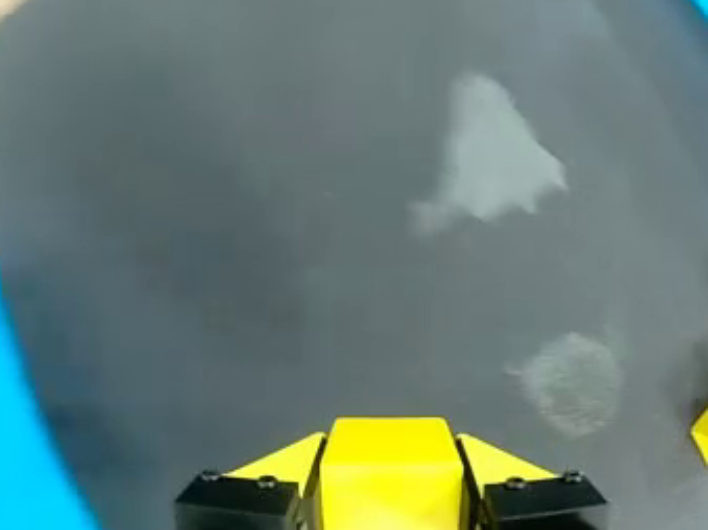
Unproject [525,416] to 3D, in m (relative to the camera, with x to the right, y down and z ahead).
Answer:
(0.068, 0.061, 0.161)

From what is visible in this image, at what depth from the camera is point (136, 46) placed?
0.590 feet

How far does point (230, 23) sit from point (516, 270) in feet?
0.56

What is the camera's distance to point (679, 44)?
0.17 m

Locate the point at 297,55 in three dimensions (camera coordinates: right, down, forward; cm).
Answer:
(-2.6, -9.2, 17.7)

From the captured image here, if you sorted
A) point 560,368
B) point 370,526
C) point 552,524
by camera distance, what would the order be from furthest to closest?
point 560,368, point 370,526, point 552,524

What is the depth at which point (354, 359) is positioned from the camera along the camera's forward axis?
16.5 cm

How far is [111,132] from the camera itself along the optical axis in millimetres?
176

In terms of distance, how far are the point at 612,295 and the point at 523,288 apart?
4.3 centimetres

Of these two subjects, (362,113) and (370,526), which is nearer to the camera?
(370,526)

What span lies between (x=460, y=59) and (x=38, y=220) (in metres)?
0.21

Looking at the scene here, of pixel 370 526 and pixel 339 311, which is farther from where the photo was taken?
pixel 339 311

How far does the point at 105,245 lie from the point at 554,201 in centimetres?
19.3

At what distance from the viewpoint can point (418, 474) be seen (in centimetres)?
9.4

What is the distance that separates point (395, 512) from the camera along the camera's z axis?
3.68 inches

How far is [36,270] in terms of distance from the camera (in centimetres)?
17.1

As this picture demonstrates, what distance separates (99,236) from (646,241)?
243 mm

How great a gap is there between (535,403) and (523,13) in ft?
0.59

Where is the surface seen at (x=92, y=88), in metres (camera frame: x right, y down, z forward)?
(-0.131, -0.087, 0.179)

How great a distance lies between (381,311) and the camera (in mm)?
166

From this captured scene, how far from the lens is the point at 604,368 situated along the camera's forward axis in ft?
0.53

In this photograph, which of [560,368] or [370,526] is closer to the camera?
[370,526]

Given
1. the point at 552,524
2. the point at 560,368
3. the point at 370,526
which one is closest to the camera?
the point at 552,524
